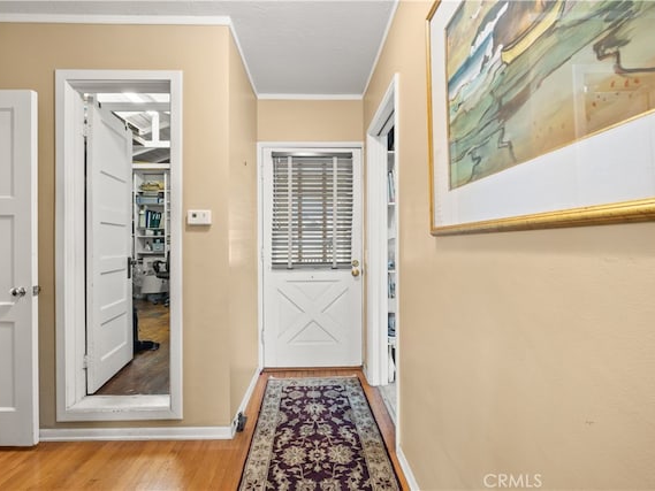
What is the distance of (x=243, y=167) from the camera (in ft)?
8.27

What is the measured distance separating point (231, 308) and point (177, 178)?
0.88m

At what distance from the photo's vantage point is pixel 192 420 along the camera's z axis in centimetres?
202

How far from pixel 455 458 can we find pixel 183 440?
63.9 inches

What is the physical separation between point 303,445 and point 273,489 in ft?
1.22

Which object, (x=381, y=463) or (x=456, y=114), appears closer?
(x=456, y=114)

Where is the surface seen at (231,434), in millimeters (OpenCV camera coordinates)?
(-599, 1174, 2043)

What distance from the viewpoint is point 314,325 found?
10.4 feet

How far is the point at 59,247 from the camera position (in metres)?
1.94

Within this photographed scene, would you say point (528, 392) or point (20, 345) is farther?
point (20, 345)

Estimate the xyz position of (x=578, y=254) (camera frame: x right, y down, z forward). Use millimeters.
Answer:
(490, 18, 673)

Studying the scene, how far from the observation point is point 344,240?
3197mm

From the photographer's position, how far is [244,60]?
98.2 inches

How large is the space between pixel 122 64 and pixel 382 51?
1684 mm

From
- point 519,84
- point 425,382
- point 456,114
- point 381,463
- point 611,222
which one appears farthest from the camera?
point 381,463

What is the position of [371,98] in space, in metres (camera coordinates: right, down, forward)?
(0.35, -1.21, 2.74)

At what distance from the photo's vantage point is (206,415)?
2026 mm

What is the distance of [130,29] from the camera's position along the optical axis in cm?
199

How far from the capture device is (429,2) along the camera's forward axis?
1.44 m

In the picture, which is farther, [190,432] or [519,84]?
[190,432]

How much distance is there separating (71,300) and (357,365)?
93.0 inches

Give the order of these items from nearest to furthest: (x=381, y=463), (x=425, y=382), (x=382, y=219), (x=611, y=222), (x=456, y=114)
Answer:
1. (x=611, y=222)
2. (x=456, y=114)
3. (x=425, y=382)
4. (x=381, y=463)
5. (x=382, y=219)

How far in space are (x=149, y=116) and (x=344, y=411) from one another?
5.42 metres
